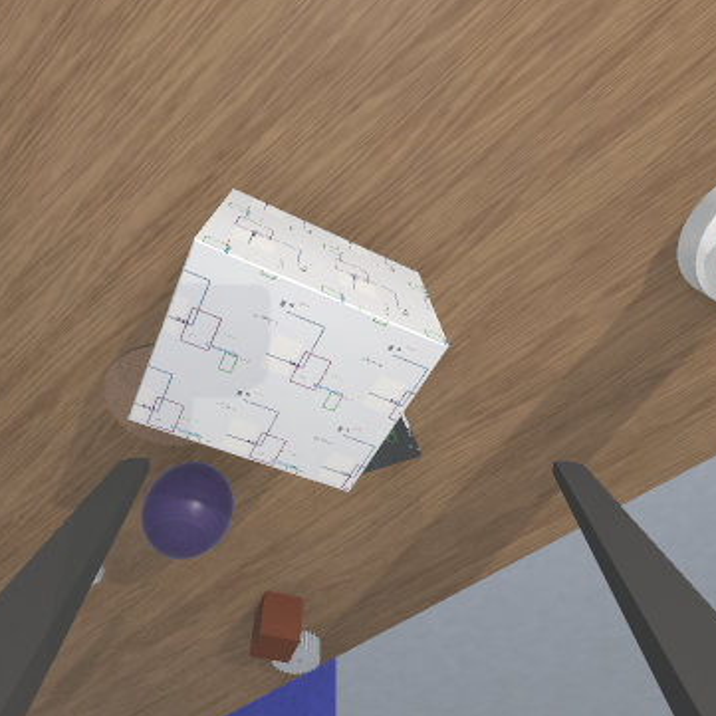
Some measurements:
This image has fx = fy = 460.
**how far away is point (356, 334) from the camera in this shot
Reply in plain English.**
Close to 221 mm.

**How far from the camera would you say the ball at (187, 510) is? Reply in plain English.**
It's roughly 336 mm from the lens.

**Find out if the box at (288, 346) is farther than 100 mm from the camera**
yes

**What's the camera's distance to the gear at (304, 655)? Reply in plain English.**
It's roughly 520 mm from the lens.

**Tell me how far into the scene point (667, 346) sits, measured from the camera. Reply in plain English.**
I'd say 345 mm.

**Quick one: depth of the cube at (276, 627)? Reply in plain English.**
Depth: 465 mm.

